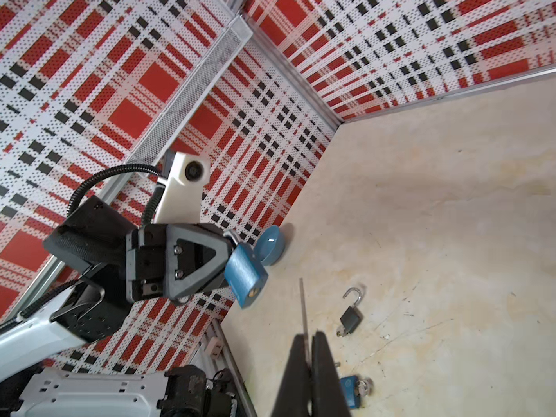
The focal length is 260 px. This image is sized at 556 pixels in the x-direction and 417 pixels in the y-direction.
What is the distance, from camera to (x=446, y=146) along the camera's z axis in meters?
0.469

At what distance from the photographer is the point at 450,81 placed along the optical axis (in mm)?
558

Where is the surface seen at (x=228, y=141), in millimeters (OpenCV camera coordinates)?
(-145, -191, 810)

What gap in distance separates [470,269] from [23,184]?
34.93 inches

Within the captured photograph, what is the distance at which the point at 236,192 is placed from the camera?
2.754 feet

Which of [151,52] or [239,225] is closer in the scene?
[151,52]

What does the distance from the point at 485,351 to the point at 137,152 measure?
2.490ft

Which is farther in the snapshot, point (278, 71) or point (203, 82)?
point (278, 71)

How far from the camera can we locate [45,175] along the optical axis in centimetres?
65.8

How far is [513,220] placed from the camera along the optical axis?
317 millimetres

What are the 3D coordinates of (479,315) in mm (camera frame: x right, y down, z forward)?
(244, 122, 297)

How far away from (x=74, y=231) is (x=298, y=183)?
0.693m

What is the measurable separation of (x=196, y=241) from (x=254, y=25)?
2.414 ft

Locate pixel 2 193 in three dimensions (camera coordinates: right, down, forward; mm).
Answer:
(-591, -32, 636)

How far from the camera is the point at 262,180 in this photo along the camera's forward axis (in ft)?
2.844

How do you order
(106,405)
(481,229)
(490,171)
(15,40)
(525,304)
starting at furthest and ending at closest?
(15,40)
(106,405)
(490,171)
(481,229)
(525,304)

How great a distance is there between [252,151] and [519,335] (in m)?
0.737

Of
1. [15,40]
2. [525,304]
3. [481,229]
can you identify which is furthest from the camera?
[15,40]

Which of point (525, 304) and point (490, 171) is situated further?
point (490, 171)

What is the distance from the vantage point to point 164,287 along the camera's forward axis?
0.268 metres

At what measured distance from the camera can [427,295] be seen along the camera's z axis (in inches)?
14.09

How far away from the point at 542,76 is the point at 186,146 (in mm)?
790

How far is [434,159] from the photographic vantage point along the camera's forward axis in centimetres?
47.6
